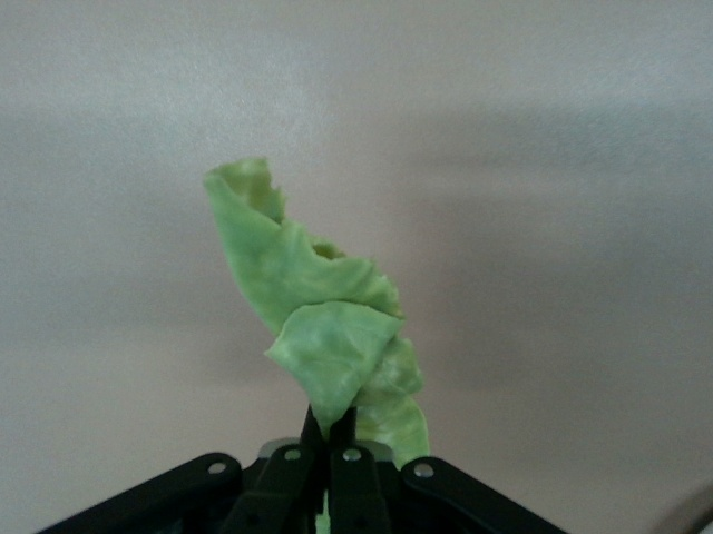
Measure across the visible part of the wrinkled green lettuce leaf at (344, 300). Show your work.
Actual size: about 4.0 cm
Endpoints: (273, 332), (390, 281)
Size in pixels = sqrt((390 - 273)^2 + (332 - 281)^2) = 128 px
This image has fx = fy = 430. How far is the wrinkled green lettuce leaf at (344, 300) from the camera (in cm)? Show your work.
Depth = focal length * actual size / size in pixels = 430 * 4.0 / 128 = 13.4 cm
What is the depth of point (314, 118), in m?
0.24
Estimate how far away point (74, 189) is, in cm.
25.9
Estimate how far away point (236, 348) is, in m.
0.29
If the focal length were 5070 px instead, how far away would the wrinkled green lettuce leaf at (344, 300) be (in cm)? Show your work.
Depth = focal length * actual size / size in pixels = 5070 * 4.0 / 128 = 158.4 cm
